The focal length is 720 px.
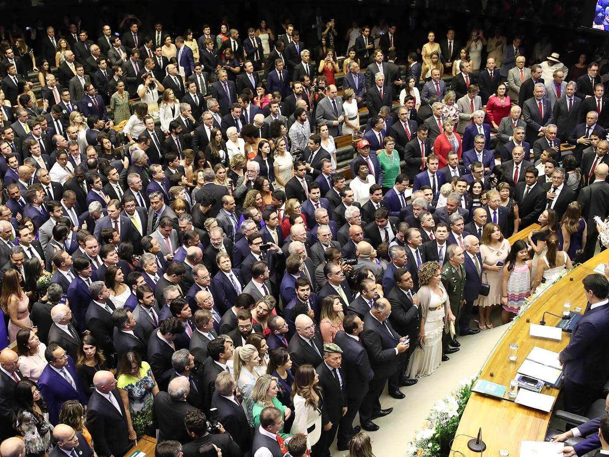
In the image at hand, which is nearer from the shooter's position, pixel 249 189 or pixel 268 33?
pixel 249 189

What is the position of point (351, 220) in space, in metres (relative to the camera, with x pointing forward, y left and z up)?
(8.55, -0.55, 0.10)

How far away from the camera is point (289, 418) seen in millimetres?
5990

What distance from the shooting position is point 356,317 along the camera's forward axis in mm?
6526

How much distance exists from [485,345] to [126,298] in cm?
406

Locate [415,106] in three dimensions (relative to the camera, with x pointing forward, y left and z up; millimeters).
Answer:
(12445, -1865, 2076)

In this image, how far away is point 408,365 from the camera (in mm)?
7999

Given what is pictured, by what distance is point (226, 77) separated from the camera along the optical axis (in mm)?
12977

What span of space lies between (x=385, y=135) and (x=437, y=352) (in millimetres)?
4499

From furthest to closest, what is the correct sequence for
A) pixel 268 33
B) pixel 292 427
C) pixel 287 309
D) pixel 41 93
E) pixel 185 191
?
pixel 268 33 → pixel 41 93 → pixel 185 191 → pixel 287 309 → pixel 292 427

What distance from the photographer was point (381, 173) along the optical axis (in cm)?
1063

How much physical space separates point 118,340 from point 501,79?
9804 mm

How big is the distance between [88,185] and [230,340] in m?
4.30

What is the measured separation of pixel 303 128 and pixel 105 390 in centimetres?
645

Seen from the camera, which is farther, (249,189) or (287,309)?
(249,189)

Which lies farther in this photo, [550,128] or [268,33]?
[268,33]

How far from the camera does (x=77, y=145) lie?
10.6 meters

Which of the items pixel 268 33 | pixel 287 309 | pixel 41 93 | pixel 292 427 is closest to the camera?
pixel 292 427

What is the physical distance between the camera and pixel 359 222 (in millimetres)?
8592

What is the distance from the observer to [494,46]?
15.5m

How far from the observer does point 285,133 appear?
435 inches

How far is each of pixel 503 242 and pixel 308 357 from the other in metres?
3.14

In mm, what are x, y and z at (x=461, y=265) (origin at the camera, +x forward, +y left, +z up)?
(7946, -1691, -398)
